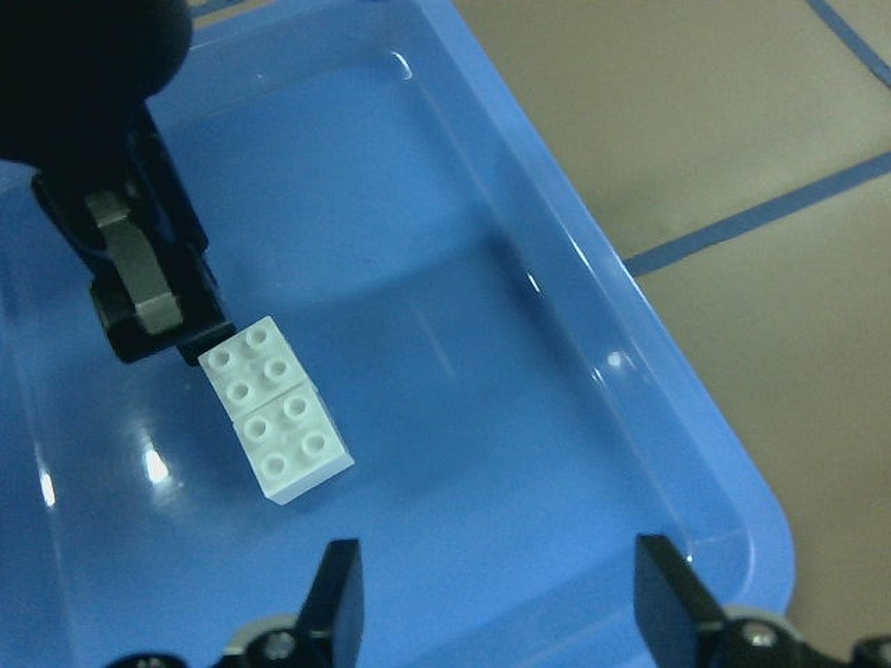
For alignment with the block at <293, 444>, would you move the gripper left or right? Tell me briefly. Easy: left.
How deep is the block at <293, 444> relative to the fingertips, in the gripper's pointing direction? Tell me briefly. Approx. 79 mm.
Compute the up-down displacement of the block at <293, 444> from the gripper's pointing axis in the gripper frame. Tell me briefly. Around 9 mm up, I think.
